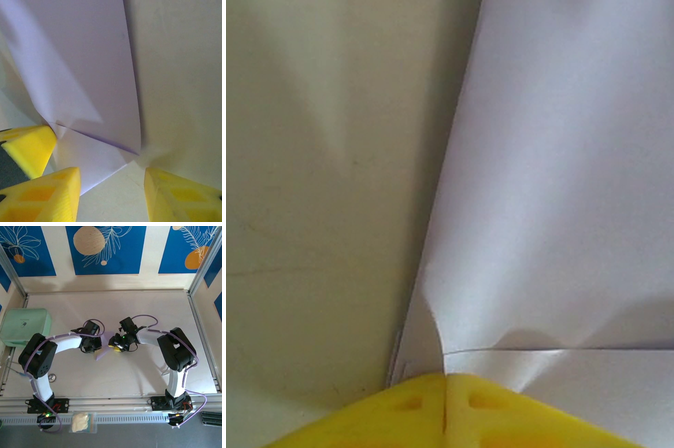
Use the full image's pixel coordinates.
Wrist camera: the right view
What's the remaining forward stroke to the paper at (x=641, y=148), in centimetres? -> 2.2
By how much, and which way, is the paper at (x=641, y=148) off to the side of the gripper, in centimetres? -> right by 3.5
